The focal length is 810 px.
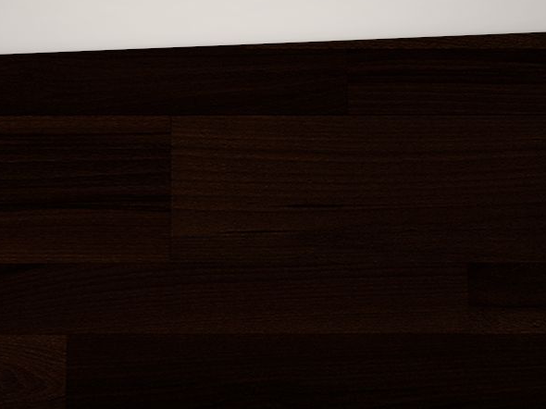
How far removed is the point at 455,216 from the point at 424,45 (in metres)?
0.10

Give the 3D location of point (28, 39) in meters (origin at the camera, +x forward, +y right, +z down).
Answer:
(0.34, -0.10, -0.07)

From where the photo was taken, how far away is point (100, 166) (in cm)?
47

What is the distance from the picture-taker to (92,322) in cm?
47

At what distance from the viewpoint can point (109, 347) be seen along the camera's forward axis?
47cm

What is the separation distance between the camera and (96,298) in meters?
0.47

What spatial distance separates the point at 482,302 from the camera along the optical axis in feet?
1.59

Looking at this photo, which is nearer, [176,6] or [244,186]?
[176,6]

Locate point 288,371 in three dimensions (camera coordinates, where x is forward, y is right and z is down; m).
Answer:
(0.48, 0.01, 0.09)

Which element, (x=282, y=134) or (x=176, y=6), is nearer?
(x=176, y=6)

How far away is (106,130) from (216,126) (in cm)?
6

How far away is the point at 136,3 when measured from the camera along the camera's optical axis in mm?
296

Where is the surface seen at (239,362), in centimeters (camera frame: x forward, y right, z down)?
(47, -2, 9)

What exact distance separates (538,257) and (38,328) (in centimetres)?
29

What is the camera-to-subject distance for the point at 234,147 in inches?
18.8

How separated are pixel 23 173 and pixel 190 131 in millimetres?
101

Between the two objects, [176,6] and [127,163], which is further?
[127,163]

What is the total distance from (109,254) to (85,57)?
0.12m

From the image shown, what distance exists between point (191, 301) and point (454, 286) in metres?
0.15

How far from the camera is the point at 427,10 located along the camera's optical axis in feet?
1.09

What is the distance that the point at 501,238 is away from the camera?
49 centimetres
